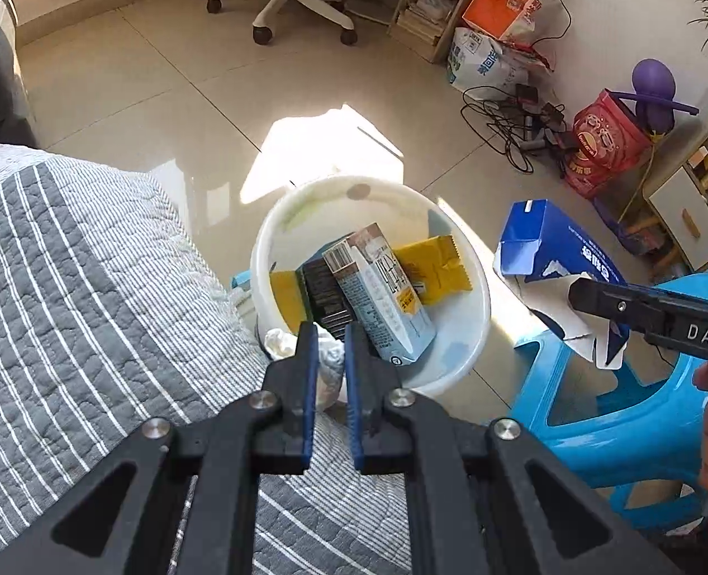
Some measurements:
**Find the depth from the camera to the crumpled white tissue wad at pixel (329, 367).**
I'd say 14.1 cm.

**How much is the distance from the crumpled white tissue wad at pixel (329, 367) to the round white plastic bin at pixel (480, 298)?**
The distance is about 17.2 cm.

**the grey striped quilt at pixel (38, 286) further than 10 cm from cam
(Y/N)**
Y

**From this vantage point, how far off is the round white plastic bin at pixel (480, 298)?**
Depth: 26.9 cm.

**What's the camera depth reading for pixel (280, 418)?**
The camera is 7.5 cm from pixel (280, 418).

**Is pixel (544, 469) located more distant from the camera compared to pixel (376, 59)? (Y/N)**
N

